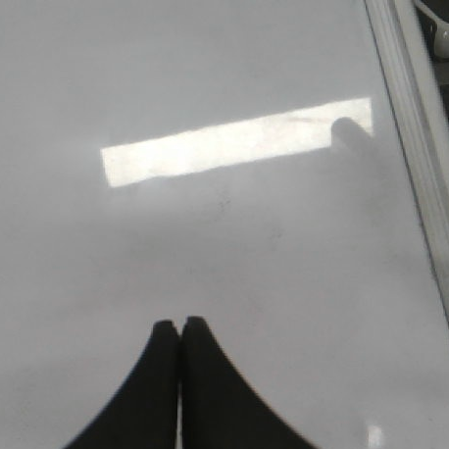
[request] is the board at (60, 118) more right than the gripper fingers
[reply] nope
[request] Give the along-axis distance from the fingertip plane to the board at (60, 118). [centimeters]
[reply] 14.0cm
[request] What's the vertical misalignment between the gripper heading and the board at (60, 118), seen in the wrist cam? [centimeters]
[reply] 3.7cm up
